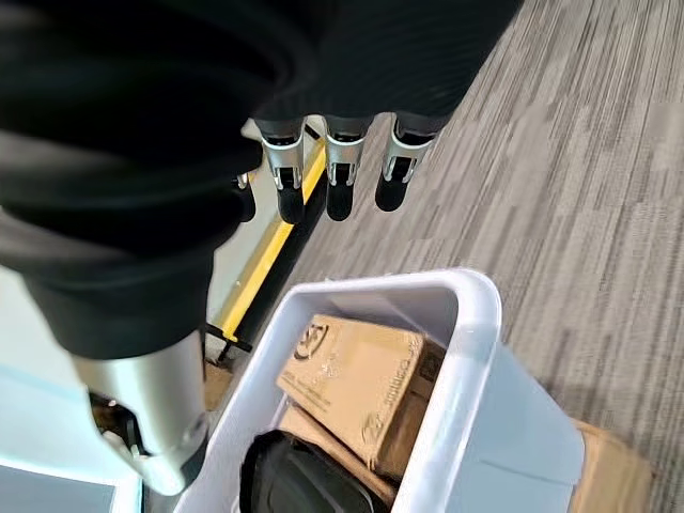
Input: Would you say pixel (x=531, y=19) lies more than 0.6 meters from where the camera is?
Output: yes
Input: Would you say pixel (x=356, y=281) lies more than 0.57 meters from where the camera is?
Output: no
Input: Would you say pixel (x=408, y=457) lies more than 0.1 meters from where the camera is?
Output: yes
Input: Would you say pixel (x=584, y=403) lies more than 1 meter from where the camera is?
Output: no
Input: Would you say pixel (x=325, y=301) lies more than 0.3 meters from where the camera is?
Output: yes
Input: Would you say pixel (x=470, y=27) lies more than 0.1 meters from where the camera is?
Output: no
